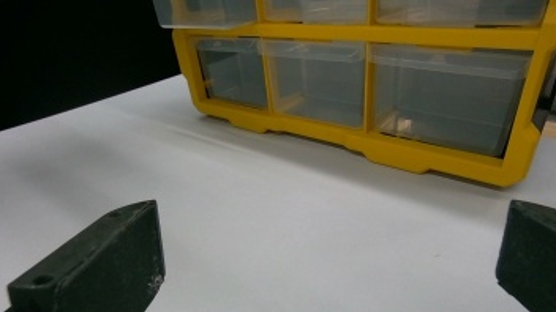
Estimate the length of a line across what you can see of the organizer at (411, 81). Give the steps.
True span ≈ 39.1 cm
Edge pixels: (191, 92), (555, 92)
Span in the image = 555 - 191 = 364 px
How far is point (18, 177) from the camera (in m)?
0.37
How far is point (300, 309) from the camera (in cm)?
19.6
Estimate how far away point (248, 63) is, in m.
0.38
